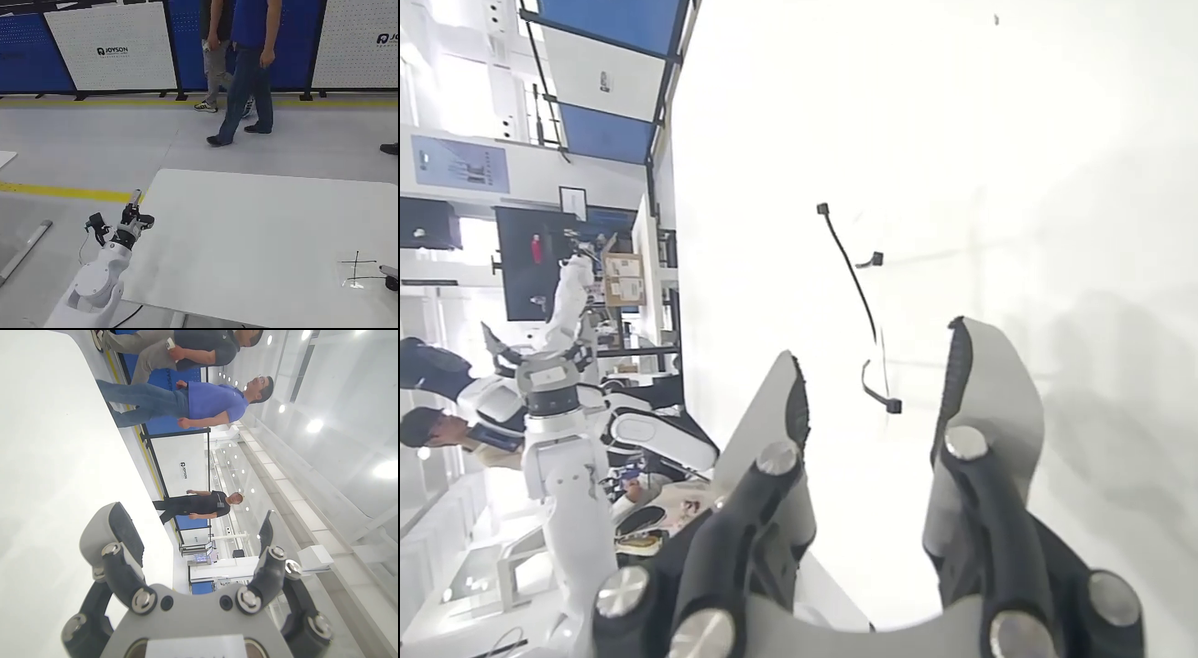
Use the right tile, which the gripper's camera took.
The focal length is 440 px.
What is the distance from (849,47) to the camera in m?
0.25

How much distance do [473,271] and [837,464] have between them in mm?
6231

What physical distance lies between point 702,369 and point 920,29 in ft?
1.95

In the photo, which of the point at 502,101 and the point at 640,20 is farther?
the point at 502,101

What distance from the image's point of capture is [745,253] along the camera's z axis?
1.520ft

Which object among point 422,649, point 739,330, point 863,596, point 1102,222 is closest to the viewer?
point 1102,222

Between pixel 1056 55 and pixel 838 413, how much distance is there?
0.694ft

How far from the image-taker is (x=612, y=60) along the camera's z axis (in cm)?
396.8

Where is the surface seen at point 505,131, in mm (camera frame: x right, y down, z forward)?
(-3029, -2083, 5282)

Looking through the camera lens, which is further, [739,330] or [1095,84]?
[739,330]

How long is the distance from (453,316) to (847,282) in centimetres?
656.0

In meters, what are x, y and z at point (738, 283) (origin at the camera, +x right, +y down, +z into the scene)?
(-0.058, -0.051, 0.495)

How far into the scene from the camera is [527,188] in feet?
17.20

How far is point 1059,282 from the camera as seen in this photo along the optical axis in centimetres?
12.1

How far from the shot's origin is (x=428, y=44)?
5.02 m

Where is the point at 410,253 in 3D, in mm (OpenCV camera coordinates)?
(-3947, -763, 5234)

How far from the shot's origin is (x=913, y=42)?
0.638 ft

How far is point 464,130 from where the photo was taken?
5147mm

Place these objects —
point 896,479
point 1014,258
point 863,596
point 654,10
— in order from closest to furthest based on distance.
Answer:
point 1014,258
point 896,479
point 863,596
point 654,10

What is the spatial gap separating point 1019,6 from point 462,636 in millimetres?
6952

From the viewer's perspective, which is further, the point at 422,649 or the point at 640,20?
the point at 422,649

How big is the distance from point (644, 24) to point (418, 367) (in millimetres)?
3099

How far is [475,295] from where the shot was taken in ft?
18.27
